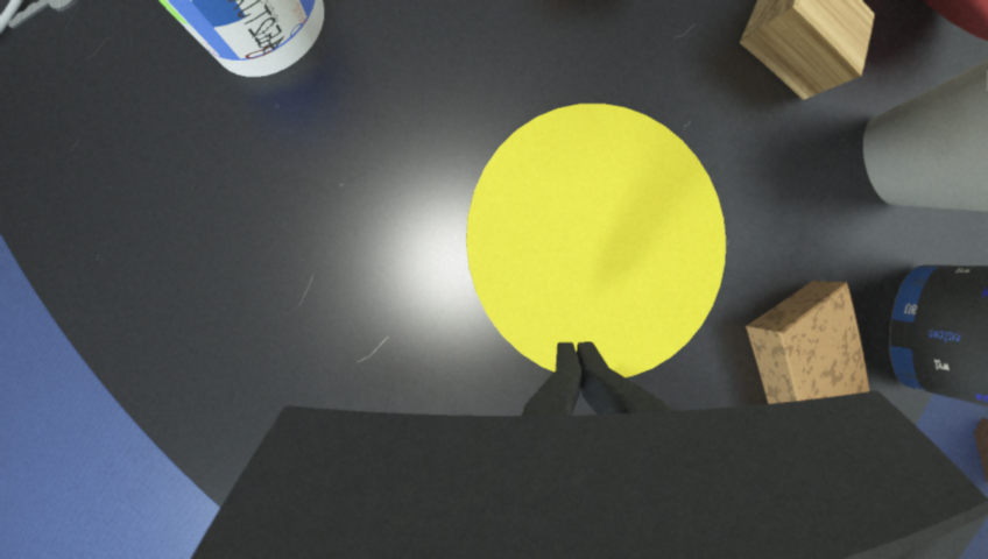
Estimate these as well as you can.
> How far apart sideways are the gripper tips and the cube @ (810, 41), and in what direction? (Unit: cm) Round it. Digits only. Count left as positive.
-10
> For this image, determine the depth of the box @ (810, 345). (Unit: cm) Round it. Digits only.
16
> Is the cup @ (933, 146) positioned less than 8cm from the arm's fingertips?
Nope
